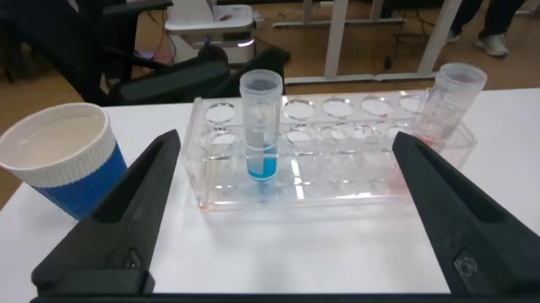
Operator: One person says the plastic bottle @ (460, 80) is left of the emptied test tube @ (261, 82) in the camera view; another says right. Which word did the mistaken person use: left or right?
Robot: left
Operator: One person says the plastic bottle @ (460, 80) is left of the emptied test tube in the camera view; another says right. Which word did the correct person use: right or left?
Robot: right
